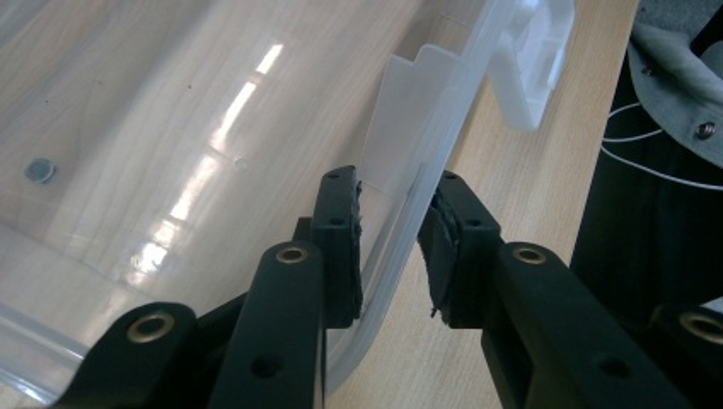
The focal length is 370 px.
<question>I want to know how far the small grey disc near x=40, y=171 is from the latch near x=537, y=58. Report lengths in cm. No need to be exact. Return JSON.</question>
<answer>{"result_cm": 23}</answer>
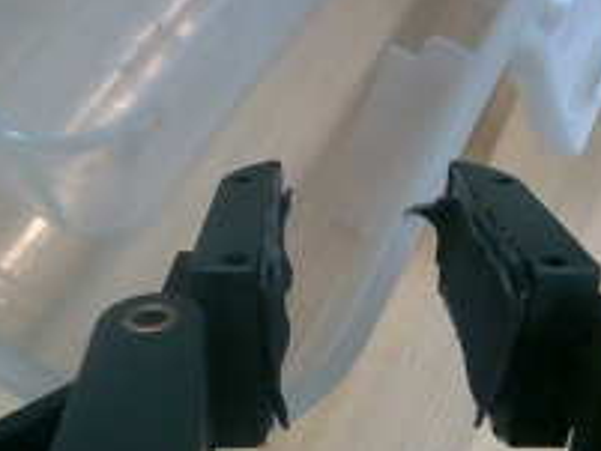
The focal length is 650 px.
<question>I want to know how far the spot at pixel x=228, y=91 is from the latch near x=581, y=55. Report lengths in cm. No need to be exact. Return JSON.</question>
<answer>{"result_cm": 12}</answer>
